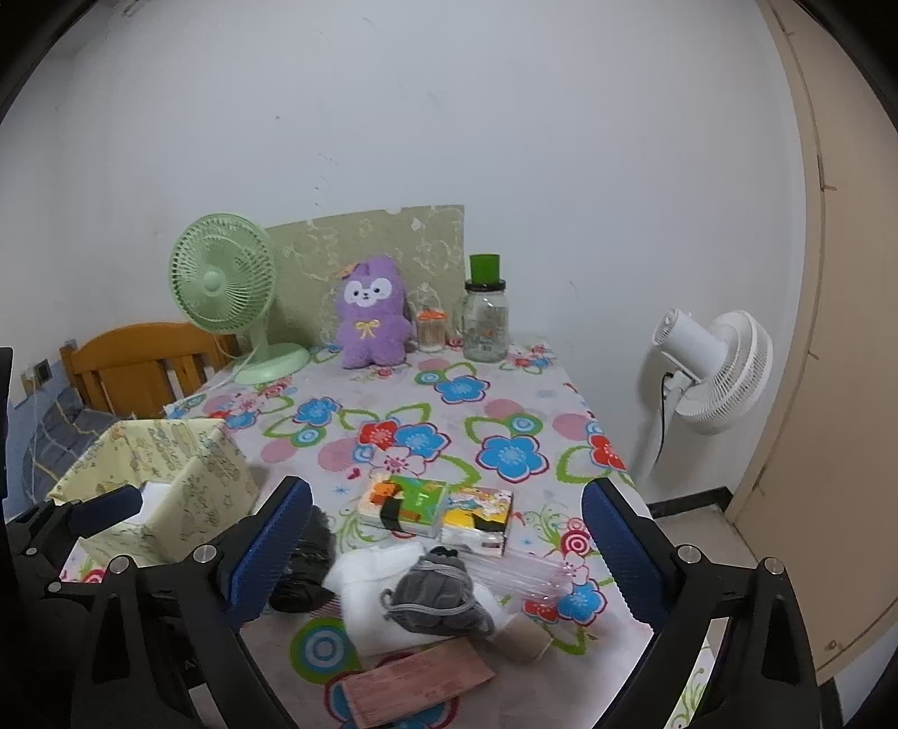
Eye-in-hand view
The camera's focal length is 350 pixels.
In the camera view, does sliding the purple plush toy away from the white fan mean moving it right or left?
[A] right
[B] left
B
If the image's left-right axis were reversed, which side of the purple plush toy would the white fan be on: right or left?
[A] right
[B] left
B
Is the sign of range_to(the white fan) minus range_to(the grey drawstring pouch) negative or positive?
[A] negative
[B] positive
B
